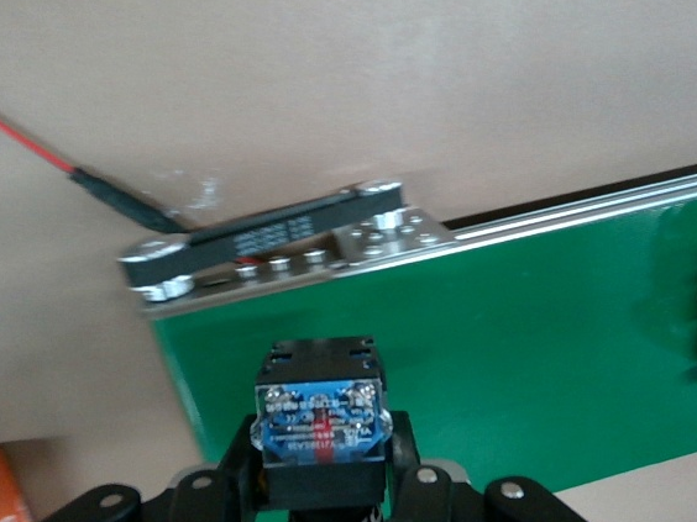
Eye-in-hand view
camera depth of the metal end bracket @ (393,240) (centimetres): 22.1
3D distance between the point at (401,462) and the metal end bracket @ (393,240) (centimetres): 11.4
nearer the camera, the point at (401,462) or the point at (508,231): point at (401,462)
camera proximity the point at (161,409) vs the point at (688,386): point at (688,386)
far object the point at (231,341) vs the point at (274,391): point at (231,341)
